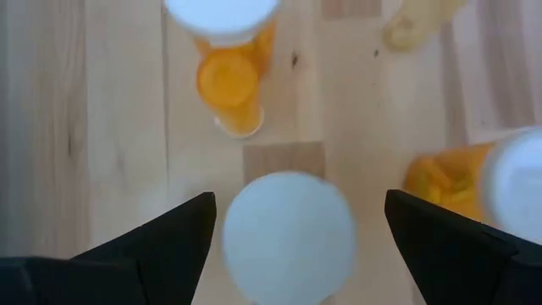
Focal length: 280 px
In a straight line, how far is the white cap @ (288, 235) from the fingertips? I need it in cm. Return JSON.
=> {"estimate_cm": 2.3}
